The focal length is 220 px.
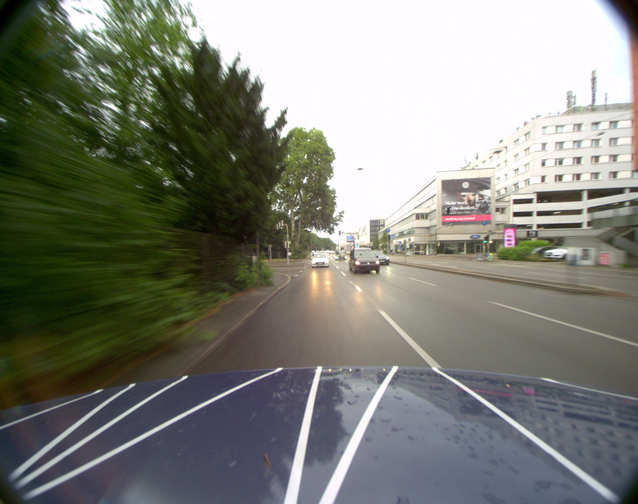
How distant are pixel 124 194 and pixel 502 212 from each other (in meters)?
64.7

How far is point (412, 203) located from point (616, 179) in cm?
4024

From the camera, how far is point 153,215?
4.57 meters

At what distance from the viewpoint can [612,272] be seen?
1440 centimetres

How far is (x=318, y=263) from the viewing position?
2240 cm

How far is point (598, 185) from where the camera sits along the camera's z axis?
4490 cm

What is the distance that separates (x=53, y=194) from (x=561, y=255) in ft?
115

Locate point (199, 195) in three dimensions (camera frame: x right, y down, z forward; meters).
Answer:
(-3.12, -1.53, 5.79)

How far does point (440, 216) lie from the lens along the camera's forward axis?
4983 centimetres

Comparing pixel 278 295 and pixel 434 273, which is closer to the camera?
pixel 278 295

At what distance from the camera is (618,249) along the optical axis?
17.9 m

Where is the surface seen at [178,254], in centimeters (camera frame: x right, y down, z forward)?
(-353, 1, 559)

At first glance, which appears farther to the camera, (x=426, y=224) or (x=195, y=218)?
(x=426, y=224)

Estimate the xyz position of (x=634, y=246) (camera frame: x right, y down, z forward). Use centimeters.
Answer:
(2366, -57, 1685)

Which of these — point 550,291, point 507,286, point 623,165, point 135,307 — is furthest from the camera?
point 623,165

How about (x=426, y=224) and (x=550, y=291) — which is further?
(x=426, y=224)

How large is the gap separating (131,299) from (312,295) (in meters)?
6.65

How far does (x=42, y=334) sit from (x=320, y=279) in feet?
39.4

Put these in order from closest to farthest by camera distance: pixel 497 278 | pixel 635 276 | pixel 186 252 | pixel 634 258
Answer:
pixel 186 252, pixel 497 278, pixel 635 276, pixel 634 258

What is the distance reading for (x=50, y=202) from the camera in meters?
3.20

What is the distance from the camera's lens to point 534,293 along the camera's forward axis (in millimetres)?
7752

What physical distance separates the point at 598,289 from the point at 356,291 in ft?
28.9

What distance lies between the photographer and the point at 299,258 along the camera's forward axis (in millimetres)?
49061
